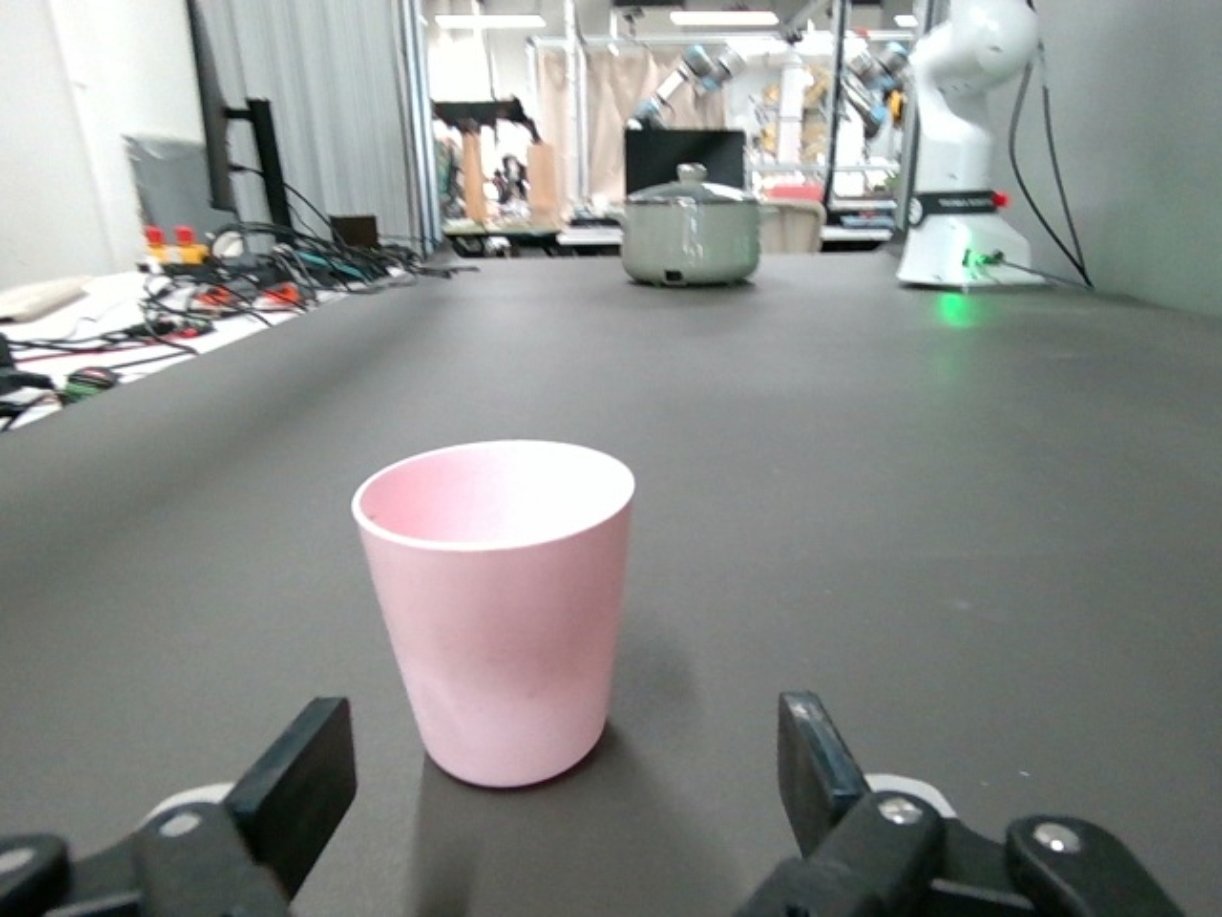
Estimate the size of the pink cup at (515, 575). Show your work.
Real span ~ 9.9 cm
Edges: (477, 444), (571, 765)
Apparent span = sqrt((571 - 477)**2 + (765 - 444)**2) = 334 px
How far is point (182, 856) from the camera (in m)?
0.10
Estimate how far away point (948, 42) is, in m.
1.07
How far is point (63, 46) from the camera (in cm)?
221.4
